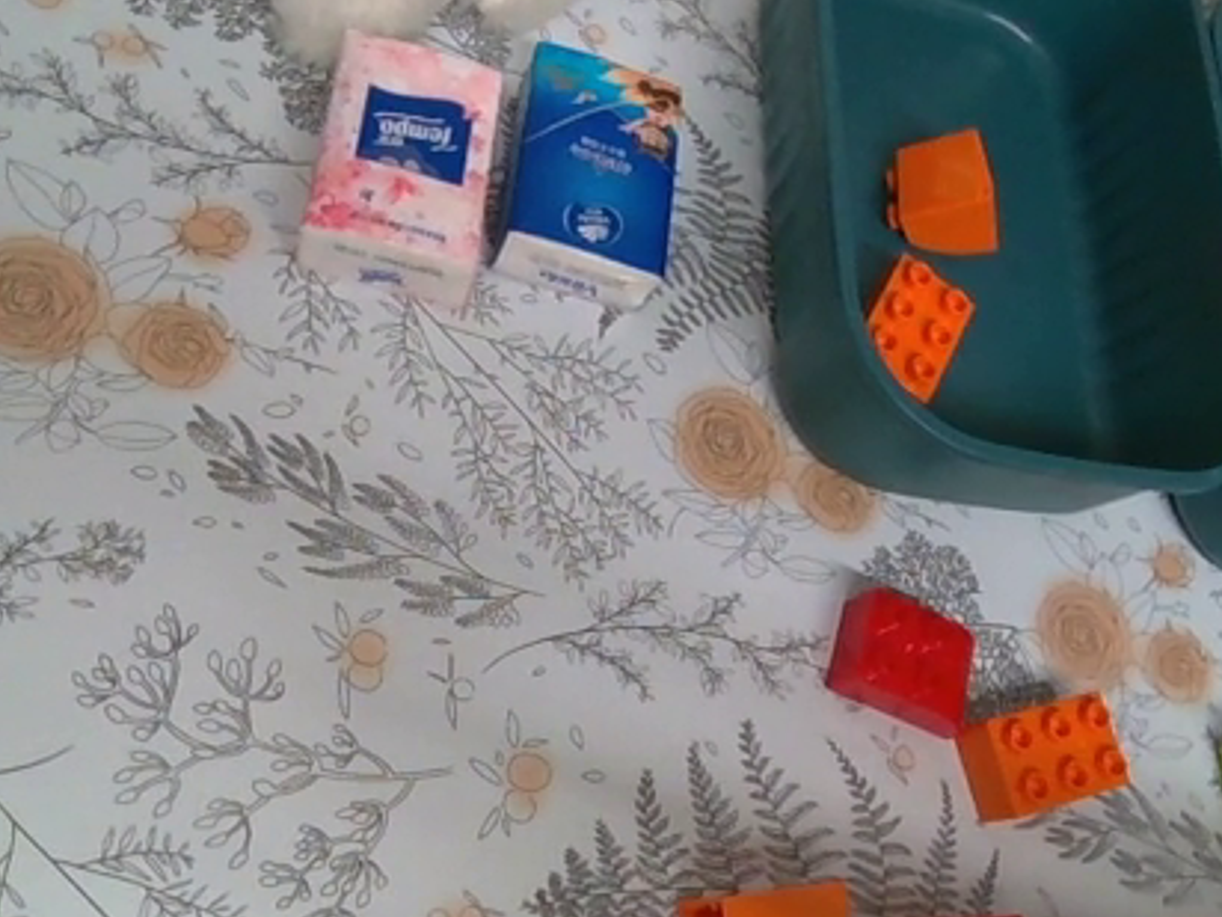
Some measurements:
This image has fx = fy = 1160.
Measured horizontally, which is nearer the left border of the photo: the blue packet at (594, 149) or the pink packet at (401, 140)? the pink packet
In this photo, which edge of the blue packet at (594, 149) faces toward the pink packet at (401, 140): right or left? left
